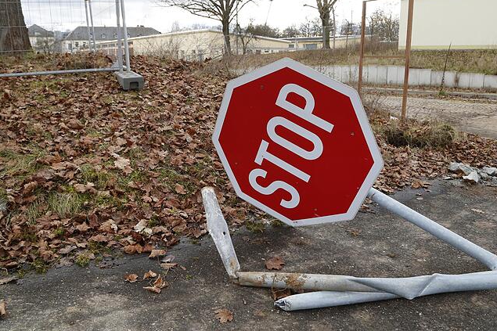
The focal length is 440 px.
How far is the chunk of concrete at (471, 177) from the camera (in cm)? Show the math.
Opposite edges: (462, 177), (480, 177)
Real size ≈ 22.6 cm
Size in pixels = 480 − 462 = 18 px
Distance from the camera = focal length × real size ÷ size in pixels = 440 × 22.6 ÷ 18 = 552.4 cm
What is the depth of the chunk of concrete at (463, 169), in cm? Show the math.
Opposite edges: (449, 164), (474, 171)
Real size ≈ 34.5 cm
Size in pixels = √((474 − 449)² + (171 − 164)²) = 26 px
Distance from the camera = focal length × real size ÷ size in pixels = 440 × 34.5 ÷ 26 = 583.8 cm
